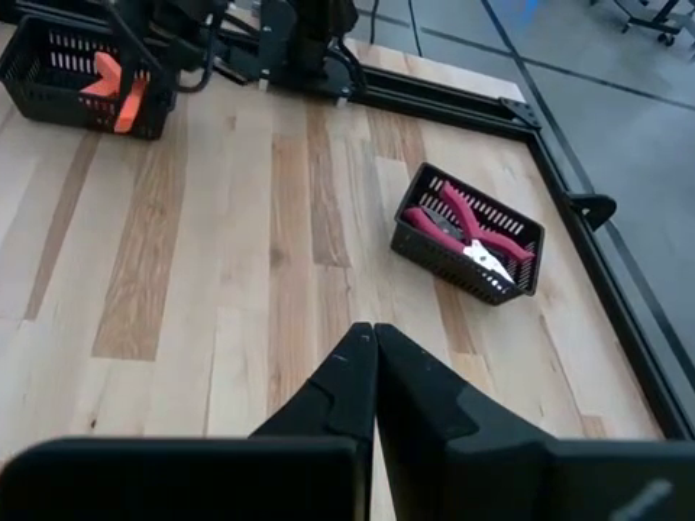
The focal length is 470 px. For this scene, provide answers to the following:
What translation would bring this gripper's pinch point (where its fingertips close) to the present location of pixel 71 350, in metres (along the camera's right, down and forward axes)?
(-0.209, 0.047, 0.228)

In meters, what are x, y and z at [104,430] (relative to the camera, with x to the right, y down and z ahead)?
(-0.166, 0.116, 0.314)

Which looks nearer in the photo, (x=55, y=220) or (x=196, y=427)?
(x=196, y=427)

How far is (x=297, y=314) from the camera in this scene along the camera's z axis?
1.384 ft

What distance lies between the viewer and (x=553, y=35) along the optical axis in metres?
3.747

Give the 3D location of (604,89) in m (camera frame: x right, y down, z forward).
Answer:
(1.825, -1.220, 3.417)

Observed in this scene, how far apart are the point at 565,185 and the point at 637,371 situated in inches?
10.75

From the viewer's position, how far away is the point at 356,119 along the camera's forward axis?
2.087 feet

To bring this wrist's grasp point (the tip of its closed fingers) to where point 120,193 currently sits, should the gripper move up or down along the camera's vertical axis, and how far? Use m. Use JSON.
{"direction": "up", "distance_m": 0.083}

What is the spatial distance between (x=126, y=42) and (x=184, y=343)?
261 mm

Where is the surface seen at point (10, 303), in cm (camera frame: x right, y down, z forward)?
(-25.3, 3.2, 34.2)

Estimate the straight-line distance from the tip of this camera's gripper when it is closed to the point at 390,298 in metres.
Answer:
0.362

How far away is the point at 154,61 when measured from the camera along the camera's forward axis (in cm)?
40.5

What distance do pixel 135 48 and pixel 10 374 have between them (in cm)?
27.7

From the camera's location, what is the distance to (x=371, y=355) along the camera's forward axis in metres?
0.086

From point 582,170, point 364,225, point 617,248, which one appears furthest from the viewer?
point 582,170

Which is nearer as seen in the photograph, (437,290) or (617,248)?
(437,290)

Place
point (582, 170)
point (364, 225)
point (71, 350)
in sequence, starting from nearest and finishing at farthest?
point (71, 350) < point (364, 225) < point (582, 170)

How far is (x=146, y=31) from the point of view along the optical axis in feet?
1.328

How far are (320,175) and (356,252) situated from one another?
0.112m

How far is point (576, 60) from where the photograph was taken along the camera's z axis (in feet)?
11.785

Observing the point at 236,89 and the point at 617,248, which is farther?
the point at 617,248

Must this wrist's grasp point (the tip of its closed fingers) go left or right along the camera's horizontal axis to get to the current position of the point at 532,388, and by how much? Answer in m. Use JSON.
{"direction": "right", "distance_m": 0.172}

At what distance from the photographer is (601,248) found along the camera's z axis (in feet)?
2.027

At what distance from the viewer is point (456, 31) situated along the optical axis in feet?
10.527

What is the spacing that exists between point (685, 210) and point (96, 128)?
10.459 ft

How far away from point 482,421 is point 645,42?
5399 millimetres
